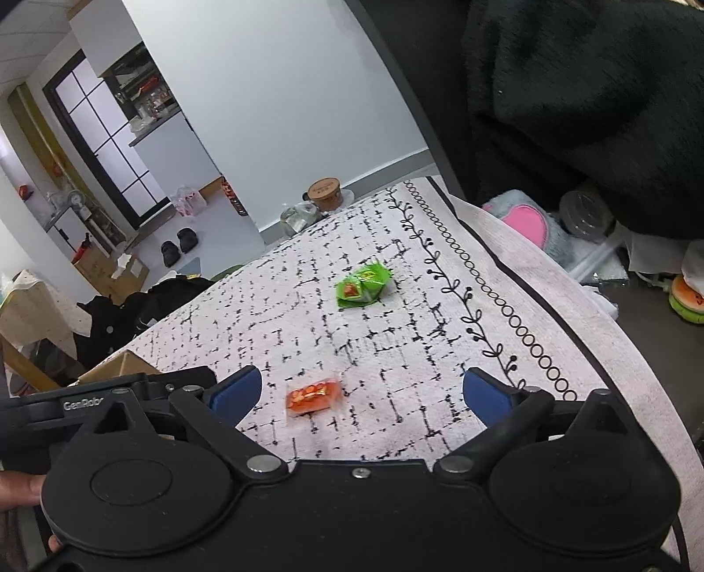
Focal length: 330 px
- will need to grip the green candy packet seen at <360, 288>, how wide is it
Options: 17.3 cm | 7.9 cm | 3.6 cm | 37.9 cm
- 3.6 cm
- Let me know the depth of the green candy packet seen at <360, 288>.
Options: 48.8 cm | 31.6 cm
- 31.6 cm
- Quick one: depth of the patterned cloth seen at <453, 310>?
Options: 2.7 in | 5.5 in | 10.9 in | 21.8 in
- 10.9 in
